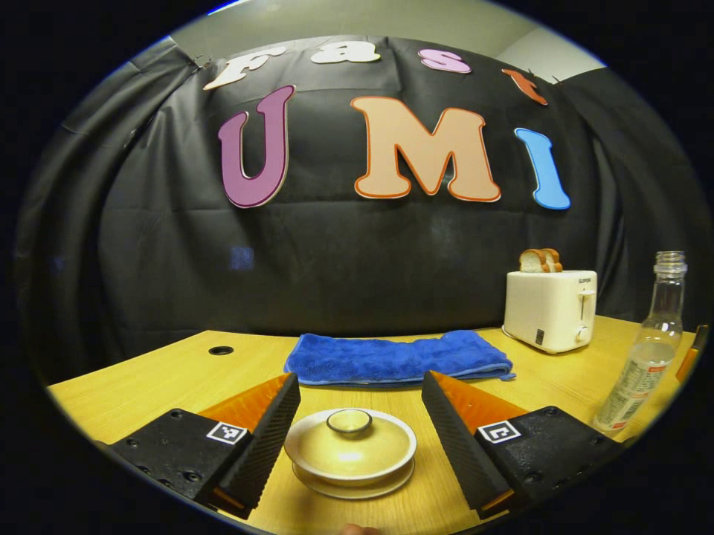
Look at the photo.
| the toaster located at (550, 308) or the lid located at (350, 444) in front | the lid |
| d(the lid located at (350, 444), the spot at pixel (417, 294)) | 40.7 cm |
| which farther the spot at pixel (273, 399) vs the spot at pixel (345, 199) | the spot at pixel (345, 199) |
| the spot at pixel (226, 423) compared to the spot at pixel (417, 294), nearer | the spot at pixel (226, 423) |
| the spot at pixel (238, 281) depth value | 51.0 cm |
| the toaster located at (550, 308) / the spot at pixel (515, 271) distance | 19.4 cm |
